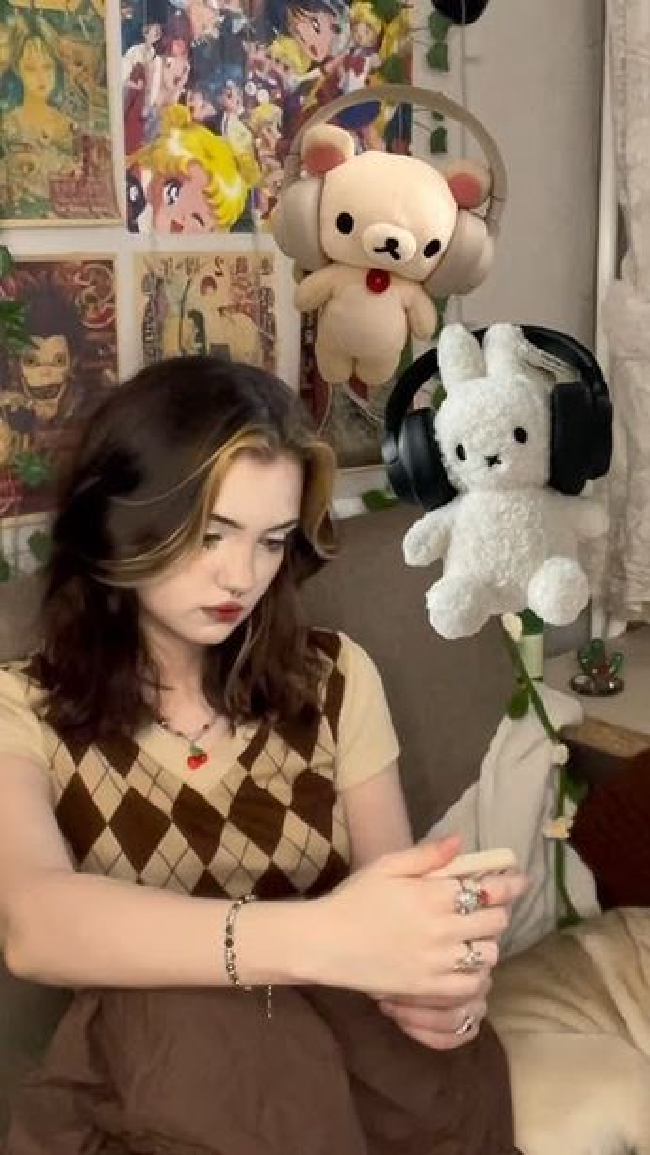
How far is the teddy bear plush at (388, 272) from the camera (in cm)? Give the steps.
Endpoints: (331, 123), (331, 385)
True size ≈ 24.5 cm
Apparent size = 385 − 123 = 262 px
Focal length ≈ 1370 px
Distance from the camera = focal length × true size ÷ apparent size = 1370 × 24.5 ÷ 262 = 128.1 cm
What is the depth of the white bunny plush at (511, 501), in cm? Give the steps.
Endpoints: (512, 323), (456, 640)
True size ≈ 23.4 cm
Apparent size = √((512 − 456)² + (640 − 323)²) = 322 px
Distance from the camera = focal length × true size ÷ apparent size = 1370 × 23.4 ÷ 322 = 99.6 cm
